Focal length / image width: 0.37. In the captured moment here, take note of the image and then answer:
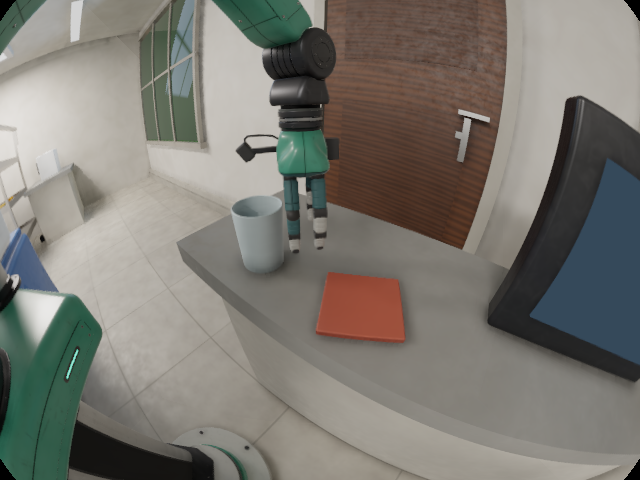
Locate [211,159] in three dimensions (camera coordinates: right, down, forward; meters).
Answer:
(-1.152, -0.854, 2.197)

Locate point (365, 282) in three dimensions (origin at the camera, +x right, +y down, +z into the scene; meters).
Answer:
(0.078, 0.073, 0.393)

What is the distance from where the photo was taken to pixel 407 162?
1.057 metres

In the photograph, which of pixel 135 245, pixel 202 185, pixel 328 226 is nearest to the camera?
pixel 328 226

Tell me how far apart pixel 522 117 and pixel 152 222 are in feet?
10.771

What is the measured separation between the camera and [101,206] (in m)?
2.695

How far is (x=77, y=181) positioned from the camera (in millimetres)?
2462

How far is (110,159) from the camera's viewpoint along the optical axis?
2920mm

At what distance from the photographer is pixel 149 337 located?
108.3 centimetres

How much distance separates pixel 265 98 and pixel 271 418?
193.8 centimetres

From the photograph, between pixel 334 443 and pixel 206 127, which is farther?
pixel 206 127

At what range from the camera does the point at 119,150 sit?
301.4 cm

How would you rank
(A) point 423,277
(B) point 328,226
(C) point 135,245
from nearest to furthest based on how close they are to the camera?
(A) point 423,277
(B) point 328,226
(C) point 135,245

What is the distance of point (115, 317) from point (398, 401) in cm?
182.4

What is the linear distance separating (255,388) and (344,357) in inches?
36.60

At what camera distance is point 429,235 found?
1.158 m

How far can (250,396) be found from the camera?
904 millimetres

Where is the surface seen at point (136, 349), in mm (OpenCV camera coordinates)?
(-1107, 660, 992)

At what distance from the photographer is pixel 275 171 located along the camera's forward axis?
1.723 m

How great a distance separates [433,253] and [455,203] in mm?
689

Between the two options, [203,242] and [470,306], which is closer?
[470,306]

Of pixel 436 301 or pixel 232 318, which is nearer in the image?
pixel 436 301

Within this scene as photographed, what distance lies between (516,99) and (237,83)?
187.8cm
